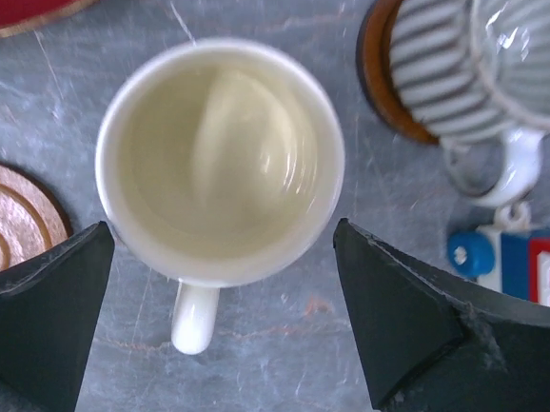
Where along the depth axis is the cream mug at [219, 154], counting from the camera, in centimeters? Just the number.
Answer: 22.7
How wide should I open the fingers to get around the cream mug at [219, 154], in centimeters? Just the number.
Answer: 9.0
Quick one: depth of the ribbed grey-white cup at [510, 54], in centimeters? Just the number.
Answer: 23.9
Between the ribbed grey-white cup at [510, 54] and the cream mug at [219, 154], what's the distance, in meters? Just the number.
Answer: 0.181
